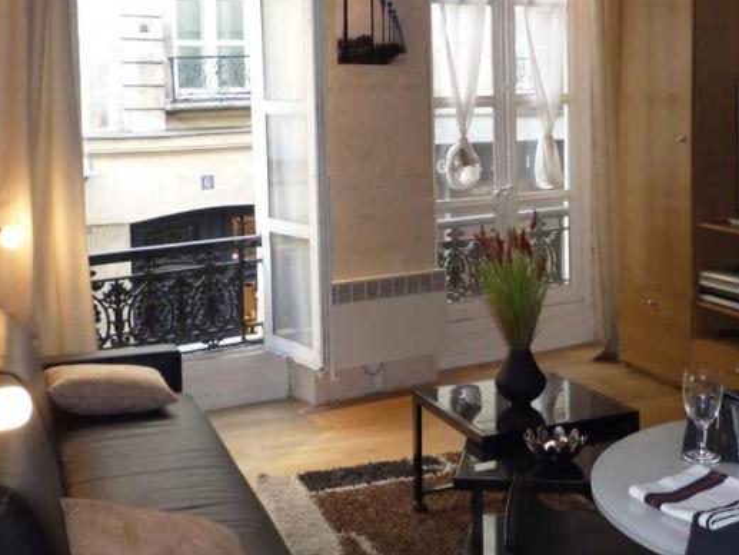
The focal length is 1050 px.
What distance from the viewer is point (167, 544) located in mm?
2192

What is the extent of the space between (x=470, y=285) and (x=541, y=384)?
7.26ft

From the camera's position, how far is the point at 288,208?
494 centimetres

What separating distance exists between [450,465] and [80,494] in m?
1.52

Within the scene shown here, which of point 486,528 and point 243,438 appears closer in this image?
point 486,528

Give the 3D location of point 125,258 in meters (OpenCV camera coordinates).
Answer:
(-1.13, -0.10, 5.05)

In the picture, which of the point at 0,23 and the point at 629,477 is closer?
the point at 629,477

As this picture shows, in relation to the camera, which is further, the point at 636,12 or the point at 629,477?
the point at 636,12

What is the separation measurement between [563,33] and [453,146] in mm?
899

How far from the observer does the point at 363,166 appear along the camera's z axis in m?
4.92

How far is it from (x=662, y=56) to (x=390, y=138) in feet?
4.37

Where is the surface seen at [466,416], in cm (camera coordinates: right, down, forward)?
(31, 43, 334)

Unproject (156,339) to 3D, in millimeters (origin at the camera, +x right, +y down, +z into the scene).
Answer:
(-1021, 292, 5278)

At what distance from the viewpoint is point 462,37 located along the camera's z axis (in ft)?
17.2

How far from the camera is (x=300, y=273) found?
4.90 metres

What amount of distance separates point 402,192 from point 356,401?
3.29 feet

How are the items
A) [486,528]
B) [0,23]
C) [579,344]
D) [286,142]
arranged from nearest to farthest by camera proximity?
1. [486,528]
2. [0,23]
3. [286,142]
4. [579,344]

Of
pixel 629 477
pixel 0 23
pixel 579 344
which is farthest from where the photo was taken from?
pixel 579 344

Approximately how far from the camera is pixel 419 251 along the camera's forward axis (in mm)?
5076

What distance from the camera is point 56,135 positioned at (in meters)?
4.14

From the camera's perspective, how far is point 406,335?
502 cm

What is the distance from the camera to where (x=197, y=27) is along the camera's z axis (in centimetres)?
822

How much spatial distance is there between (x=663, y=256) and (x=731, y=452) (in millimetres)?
3075
